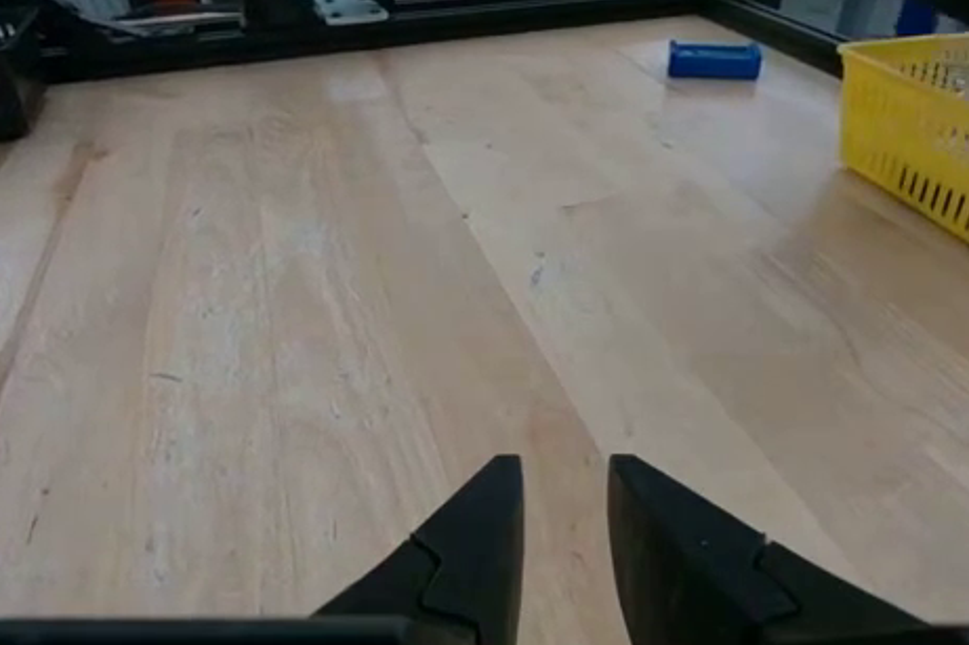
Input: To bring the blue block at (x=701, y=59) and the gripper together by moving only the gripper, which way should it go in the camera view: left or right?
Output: right
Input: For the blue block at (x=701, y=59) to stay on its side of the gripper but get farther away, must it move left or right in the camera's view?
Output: right
